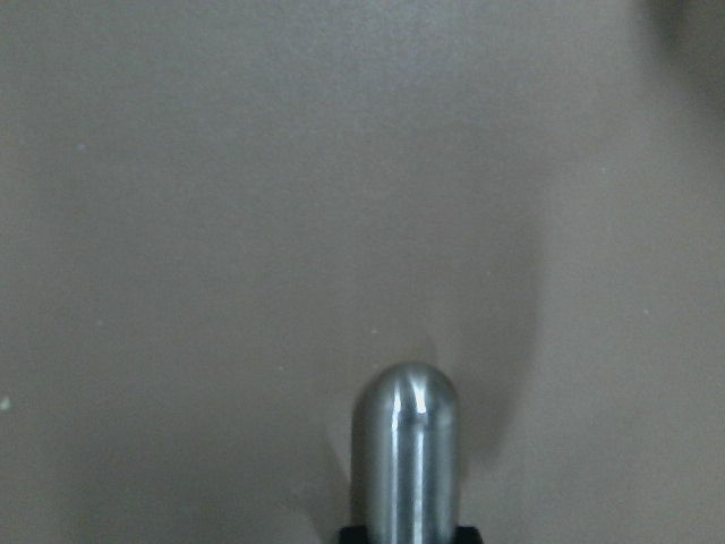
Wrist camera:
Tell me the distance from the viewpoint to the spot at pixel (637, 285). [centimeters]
The spot at pixel (637, 285) has a depth from the camera of 15.8 cm.
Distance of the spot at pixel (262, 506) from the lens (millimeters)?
Measured from the camera, the spot at pixel (262, 506) is 155 mm away.
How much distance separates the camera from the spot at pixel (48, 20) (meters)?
The distance between the lens and the spot at pixel (48, 20) is 0.131 m.
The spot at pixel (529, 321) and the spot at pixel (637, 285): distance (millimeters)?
As the crow flies, the spot at pixel (529, 321) to the spot at pixel (637, 285) is 35 mm.
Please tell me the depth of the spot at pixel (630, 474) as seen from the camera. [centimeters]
The z-distance from the camera to the spot at pixel (630, 474) is 16.7 cm.
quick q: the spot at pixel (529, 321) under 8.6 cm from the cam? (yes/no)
No.
